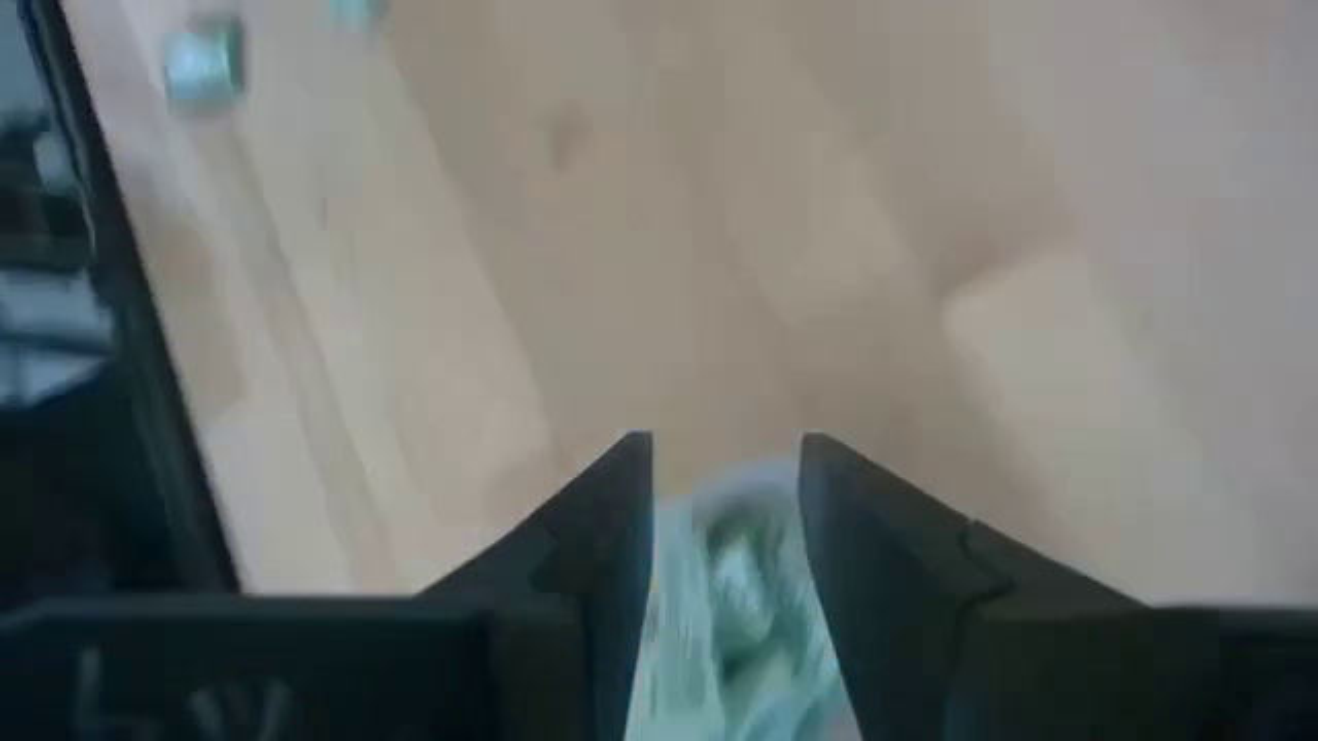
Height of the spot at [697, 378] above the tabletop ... 0 centimetres.
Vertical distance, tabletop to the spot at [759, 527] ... 5 centimetres.
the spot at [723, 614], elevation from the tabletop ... 5 centimetres.
